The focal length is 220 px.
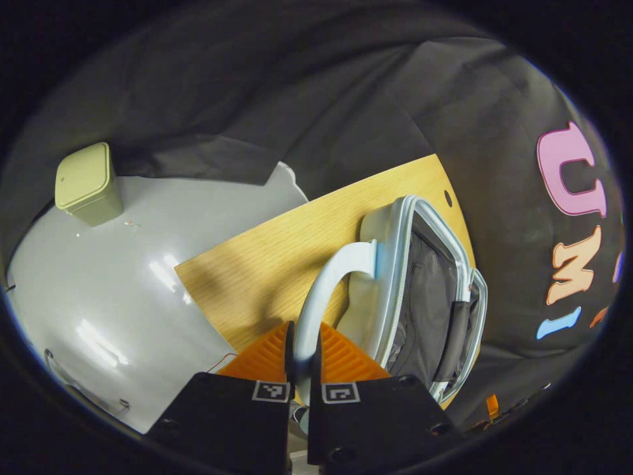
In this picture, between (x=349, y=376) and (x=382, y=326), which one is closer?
(x=349, y=376)

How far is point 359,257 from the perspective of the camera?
0.162 metres

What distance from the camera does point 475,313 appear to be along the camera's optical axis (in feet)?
1.248

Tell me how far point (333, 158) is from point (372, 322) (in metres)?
0.859

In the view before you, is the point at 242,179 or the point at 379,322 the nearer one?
the point at 379,322

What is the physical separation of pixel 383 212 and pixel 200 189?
803mm

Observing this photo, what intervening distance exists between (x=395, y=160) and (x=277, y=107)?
46.7 cm

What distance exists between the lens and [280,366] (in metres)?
0.084

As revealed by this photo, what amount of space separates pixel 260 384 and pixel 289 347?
0.137ft

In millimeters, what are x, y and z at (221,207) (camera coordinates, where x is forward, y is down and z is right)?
(818, -145, -401)

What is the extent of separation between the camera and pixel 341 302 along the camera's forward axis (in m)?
0.202

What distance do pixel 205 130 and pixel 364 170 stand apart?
2.013 feet

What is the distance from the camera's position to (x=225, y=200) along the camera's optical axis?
833 mm

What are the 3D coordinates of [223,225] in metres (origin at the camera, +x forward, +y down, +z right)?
(0.819, -0.059, -0.386)

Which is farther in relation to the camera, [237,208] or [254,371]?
[237,208]

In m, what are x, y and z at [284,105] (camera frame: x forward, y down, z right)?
(0.559, -0.489, -0.099)

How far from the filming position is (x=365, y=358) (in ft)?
0.306

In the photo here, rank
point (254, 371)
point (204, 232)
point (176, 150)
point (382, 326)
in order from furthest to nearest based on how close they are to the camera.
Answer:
point (204, 232) → point (176, 150) → point (382, 326) → point (254, 371)

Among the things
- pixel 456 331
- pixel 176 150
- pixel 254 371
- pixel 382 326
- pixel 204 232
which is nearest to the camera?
pixel 254 371

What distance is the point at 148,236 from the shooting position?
0.601 metres

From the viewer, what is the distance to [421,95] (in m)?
0.472

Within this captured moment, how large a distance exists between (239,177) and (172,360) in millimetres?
946

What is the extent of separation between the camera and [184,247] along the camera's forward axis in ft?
2.284
